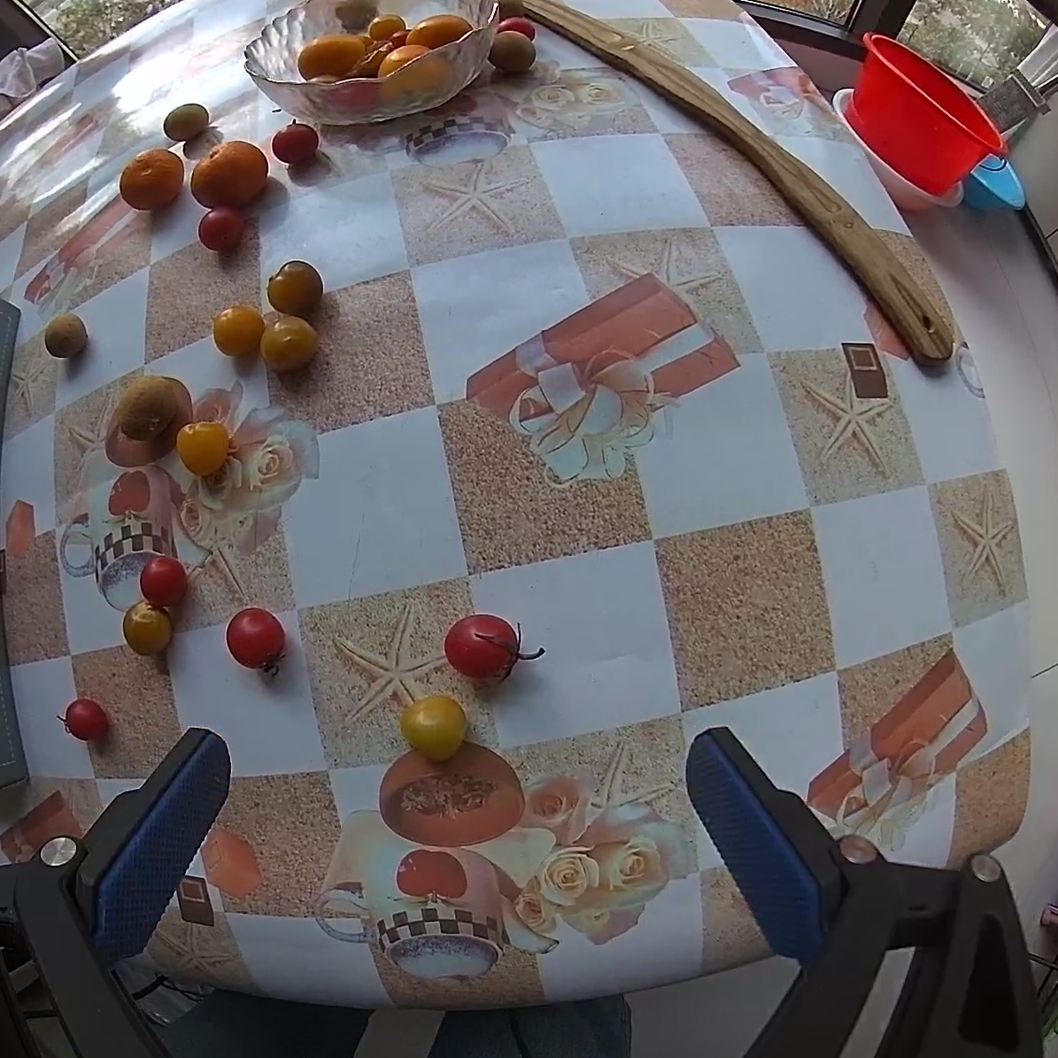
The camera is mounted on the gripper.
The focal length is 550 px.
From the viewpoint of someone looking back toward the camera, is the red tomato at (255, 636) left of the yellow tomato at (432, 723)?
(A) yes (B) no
B
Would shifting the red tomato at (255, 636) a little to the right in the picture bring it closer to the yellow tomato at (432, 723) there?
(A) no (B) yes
B
